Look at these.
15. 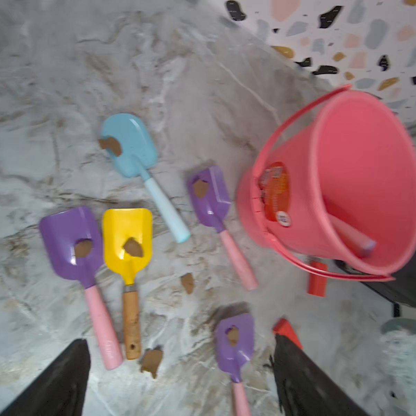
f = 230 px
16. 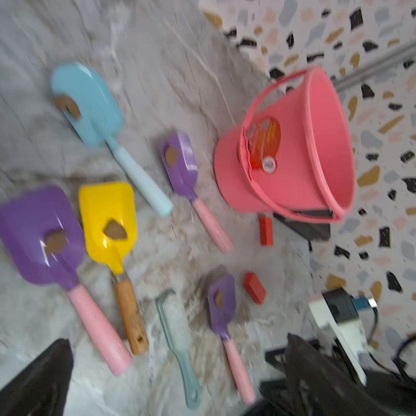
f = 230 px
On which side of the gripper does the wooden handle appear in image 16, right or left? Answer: left
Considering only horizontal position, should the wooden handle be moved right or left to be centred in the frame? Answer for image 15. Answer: right
